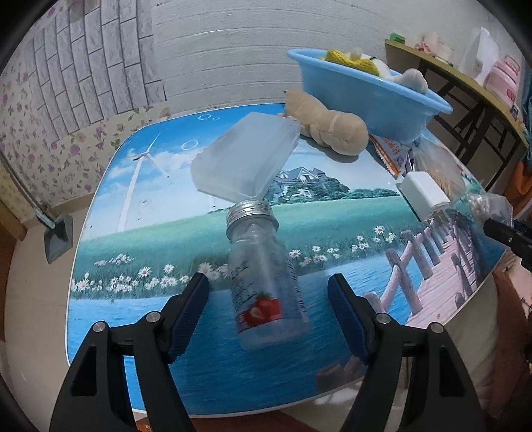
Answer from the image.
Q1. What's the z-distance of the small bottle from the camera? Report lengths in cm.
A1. 8.5 centimetres

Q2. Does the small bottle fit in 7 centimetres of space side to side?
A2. yes

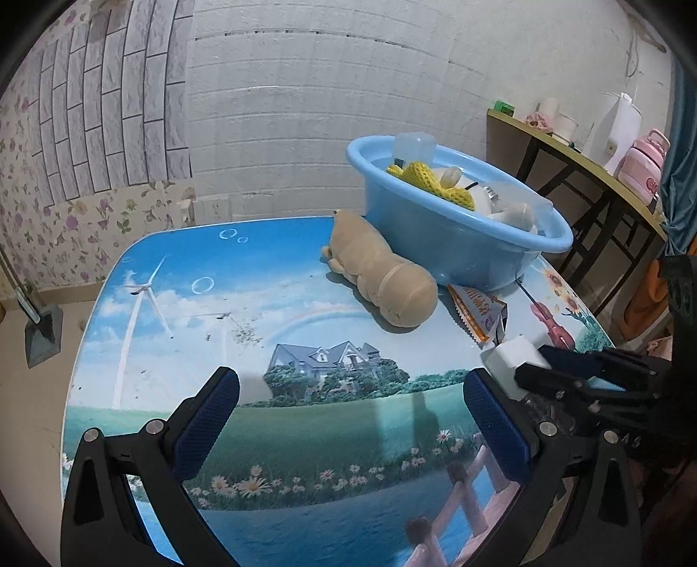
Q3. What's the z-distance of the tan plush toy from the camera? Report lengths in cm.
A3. 17.5 centimetres

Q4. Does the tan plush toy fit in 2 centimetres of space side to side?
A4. no

